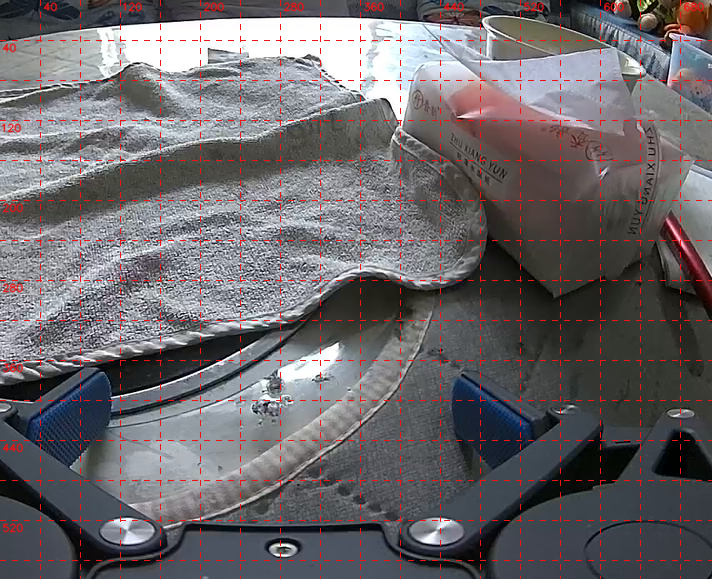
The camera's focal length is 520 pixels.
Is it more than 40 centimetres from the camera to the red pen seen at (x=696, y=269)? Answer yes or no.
no
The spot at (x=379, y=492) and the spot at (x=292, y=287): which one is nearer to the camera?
the spot at (x=379, y=492)
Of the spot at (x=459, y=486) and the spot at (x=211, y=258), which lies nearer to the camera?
the spot at (x=459, y=486)
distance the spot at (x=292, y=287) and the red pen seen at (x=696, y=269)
18.4 centimetres
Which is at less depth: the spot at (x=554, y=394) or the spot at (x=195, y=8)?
the spot at (x=554, y=394)
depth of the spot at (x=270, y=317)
18.1 centimetres
